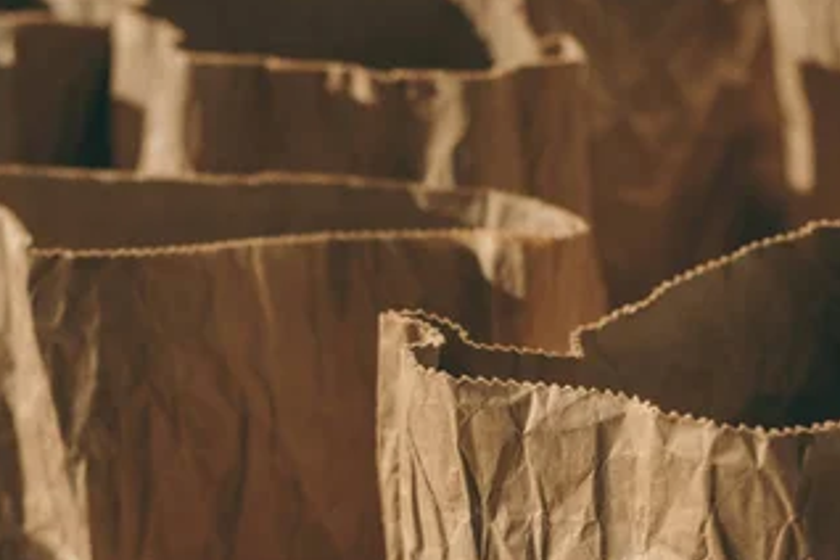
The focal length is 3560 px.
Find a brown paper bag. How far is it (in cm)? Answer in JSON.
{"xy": [350, 83], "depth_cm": 239.8}
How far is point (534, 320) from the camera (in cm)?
211.0
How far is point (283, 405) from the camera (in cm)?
213.0
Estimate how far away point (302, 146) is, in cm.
242.9
